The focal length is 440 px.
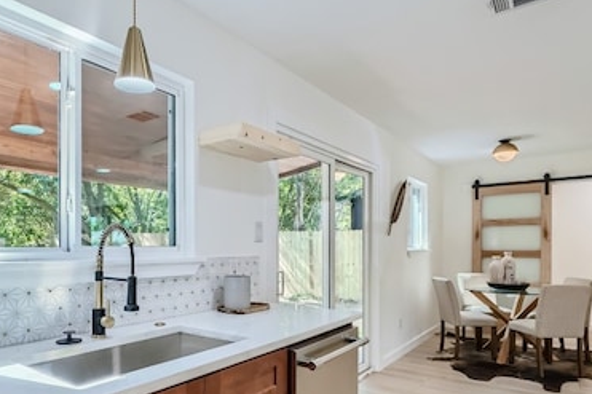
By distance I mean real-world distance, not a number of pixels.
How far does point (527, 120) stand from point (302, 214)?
245 cm

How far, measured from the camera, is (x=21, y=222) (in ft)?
4.78

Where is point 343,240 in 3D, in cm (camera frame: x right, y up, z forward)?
(40, -40, 399)

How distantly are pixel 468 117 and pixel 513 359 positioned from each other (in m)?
2.49

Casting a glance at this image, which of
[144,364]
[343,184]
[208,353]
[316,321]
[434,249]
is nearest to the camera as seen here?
[208,353]

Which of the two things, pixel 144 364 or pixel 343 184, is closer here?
pixel 144 364

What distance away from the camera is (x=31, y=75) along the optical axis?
1.57 m

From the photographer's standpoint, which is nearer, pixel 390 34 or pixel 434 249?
pixel 390 34

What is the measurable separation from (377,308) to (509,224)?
3.08 m

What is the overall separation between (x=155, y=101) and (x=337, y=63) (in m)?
1.34

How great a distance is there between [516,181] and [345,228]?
351 centimetres

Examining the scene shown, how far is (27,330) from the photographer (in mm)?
1347

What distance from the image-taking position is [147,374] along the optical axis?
1.07 metres

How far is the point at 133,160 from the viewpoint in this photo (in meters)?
1.92

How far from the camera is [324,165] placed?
3.61 m

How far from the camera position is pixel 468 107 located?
405cm

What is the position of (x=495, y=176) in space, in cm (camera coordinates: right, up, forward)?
(269, 24, 657)

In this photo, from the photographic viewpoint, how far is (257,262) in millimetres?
2578

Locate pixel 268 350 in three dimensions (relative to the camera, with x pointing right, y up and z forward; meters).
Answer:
(-0.10, -0.54, 1.49)

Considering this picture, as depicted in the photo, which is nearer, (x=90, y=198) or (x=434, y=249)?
(x=90, y=198)

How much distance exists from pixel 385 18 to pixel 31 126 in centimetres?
180

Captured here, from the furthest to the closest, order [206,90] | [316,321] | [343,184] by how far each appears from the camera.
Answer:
[343,184]
[206,90]
[316,321]

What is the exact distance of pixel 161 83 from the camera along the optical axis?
207 cm
